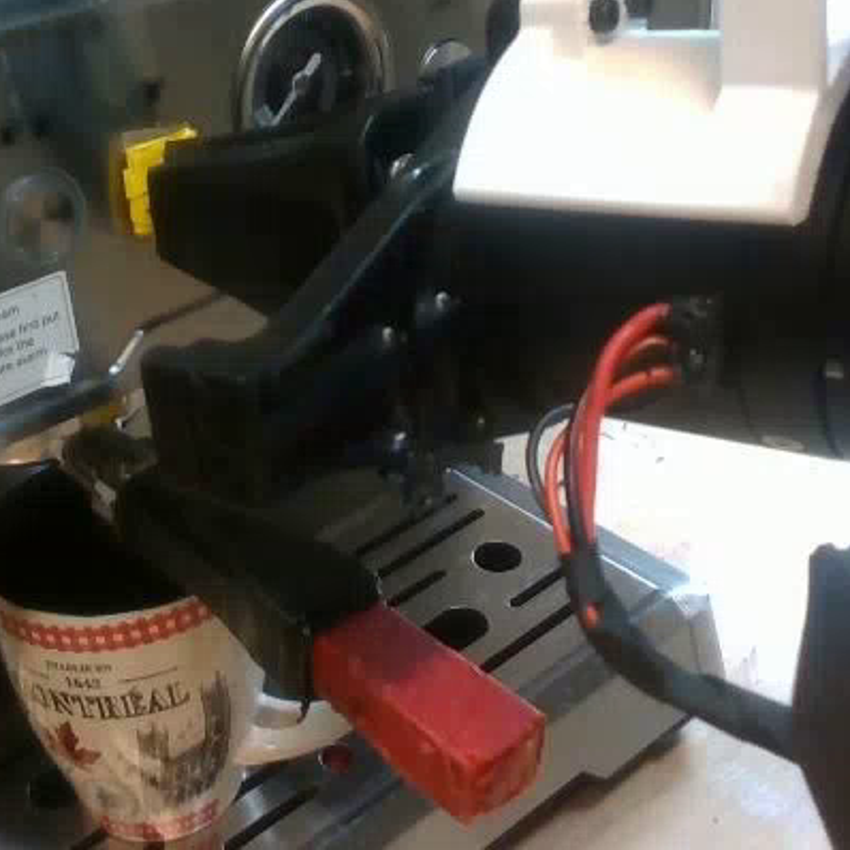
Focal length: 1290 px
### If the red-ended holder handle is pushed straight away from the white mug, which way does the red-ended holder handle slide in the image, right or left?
Right.

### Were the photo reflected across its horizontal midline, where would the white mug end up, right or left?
Left.

